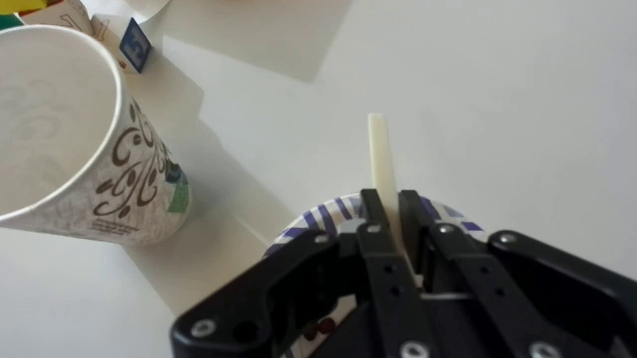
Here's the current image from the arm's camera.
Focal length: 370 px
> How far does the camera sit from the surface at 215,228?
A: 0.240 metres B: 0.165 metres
A
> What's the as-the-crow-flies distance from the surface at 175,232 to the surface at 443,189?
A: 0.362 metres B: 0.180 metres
B
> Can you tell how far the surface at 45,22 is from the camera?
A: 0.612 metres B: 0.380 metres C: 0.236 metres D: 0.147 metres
C
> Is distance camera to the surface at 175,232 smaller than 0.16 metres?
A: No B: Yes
A
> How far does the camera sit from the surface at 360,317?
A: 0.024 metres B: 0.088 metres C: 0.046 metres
B
